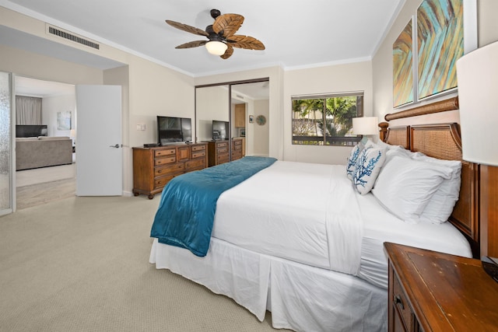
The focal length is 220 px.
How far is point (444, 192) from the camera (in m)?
1.24
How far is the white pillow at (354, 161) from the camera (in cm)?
239.4
